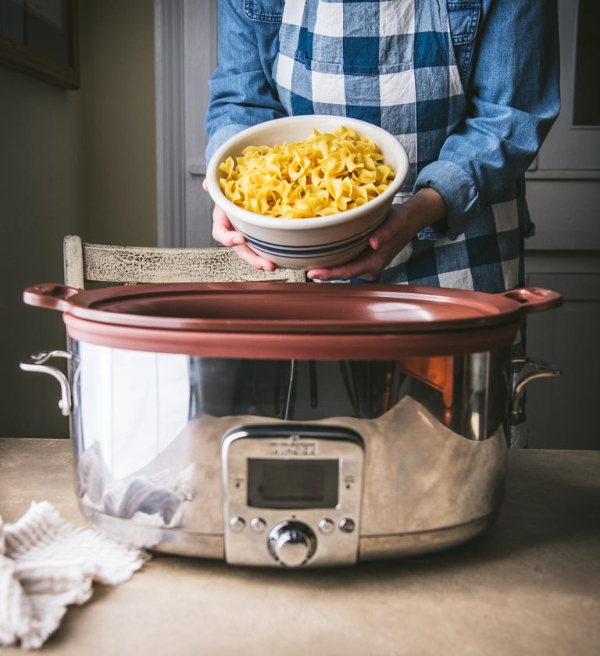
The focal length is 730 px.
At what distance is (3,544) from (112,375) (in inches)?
6.3

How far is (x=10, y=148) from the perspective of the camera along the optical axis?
1.49 meters

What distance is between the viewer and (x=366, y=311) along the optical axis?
0.75 meters

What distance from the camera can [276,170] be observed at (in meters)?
0.81

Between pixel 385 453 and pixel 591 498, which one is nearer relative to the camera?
pixel 385 453

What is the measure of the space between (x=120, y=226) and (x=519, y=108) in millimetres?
1307

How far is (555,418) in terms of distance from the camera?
83.4 inches

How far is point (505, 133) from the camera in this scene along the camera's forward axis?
958mm

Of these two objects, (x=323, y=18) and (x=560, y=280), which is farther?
(x=560, y=280)

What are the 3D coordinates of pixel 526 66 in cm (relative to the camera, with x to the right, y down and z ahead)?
(30, -35, 96)

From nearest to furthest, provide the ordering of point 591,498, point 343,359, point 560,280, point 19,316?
point 343,359 → point 591,498 → point 19,316 → point 560,280

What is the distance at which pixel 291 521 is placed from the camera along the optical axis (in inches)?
21.0

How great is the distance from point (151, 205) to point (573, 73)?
3.96 feet

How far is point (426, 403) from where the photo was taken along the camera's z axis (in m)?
0.53

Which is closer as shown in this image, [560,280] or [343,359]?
[343,359]

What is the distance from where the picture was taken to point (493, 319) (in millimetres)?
547

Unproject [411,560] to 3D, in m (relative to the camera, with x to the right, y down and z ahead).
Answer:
(0.09, 0.19, 0.60)

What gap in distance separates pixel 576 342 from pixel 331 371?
1767 millimetres

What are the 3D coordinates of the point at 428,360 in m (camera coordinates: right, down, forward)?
(0.09, 0.02, 0.53)

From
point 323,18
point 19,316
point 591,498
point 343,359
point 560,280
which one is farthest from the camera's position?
point 560,280

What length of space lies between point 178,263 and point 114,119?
0.88m

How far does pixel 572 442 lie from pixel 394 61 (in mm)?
1491

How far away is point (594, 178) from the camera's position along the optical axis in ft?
6.63
